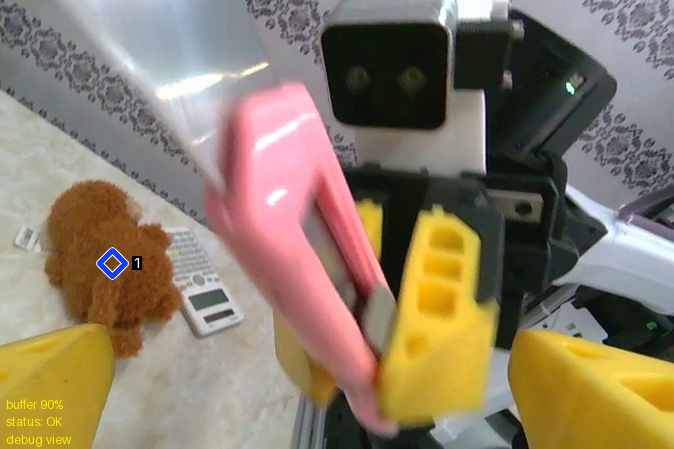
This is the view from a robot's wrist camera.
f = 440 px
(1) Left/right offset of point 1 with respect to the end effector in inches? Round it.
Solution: left 8
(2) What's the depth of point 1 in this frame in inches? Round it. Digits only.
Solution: 18
